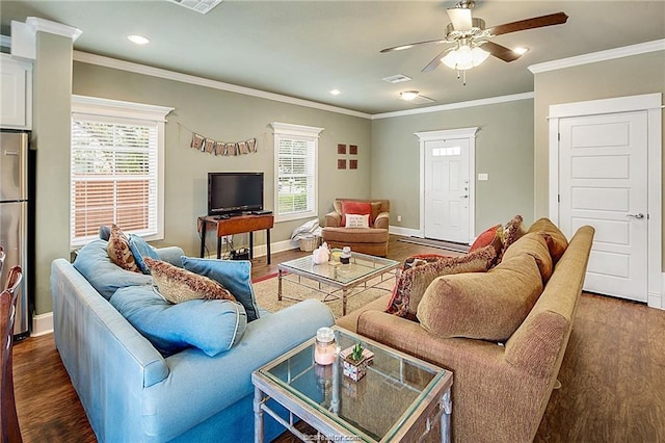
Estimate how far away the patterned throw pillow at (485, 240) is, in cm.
275.2
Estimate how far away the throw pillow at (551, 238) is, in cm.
256.2
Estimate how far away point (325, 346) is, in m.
1.559
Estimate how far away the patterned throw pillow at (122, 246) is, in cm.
249.6
